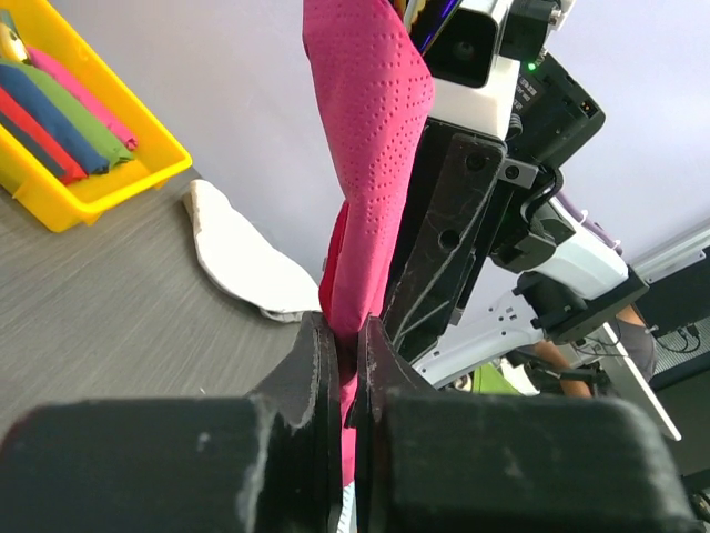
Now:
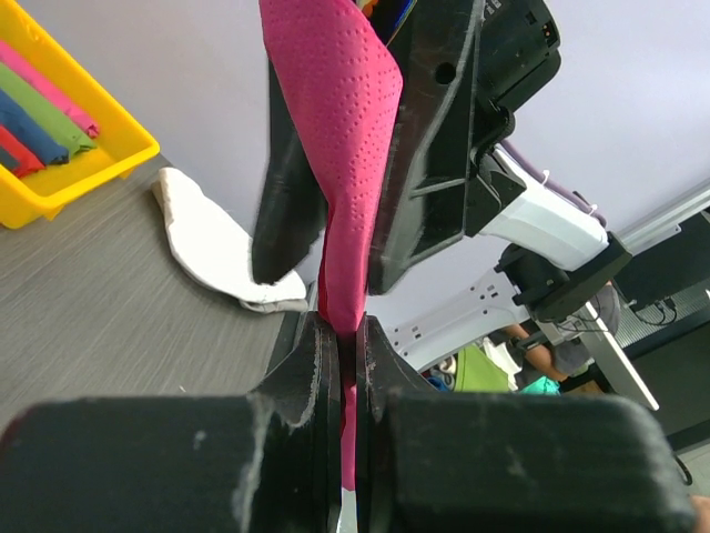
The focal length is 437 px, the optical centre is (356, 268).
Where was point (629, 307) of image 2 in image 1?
[651, 332]
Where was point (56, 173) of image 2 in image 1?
[97, 182]
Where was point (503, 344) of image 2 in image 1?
[521, 366]
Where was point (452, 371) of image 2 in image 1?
[467, 389]
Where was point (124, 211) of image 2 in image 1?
[157, 219]
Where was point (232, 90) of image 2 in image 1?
[262, 108]
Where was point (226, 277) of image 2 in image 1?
[248, 286]
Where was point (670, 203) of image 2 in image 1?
[693, 229]
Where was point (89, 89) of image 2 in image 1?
[130, 105]
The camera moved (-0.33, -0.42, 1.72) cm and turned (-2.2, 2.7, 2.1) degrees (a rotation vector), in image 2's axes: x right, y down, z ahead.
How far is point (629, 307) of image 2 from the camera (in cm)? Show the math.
In image 1: (651, 332)
Lens distortion: small
Without the rotation = (651, 332) rotated by (2.2, -2.7, -2.1) degrees = (622, 303)
Parallax in x = 622 - 629 = -7 px, too small to triangulate
Depth by eye ≈ 92.7 cm
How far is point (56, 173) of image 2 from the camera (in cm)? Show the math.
In image 1: (97, 182)
Lens distortion: small
Without the rotation = (97, 182) rotated by (2.2, -2.7, -2.1) degrees = (63, 172)
Parallax in x = 63 - 56 = 7 px, too small to triangulate
Depth by eye ≈ 50.8 cm
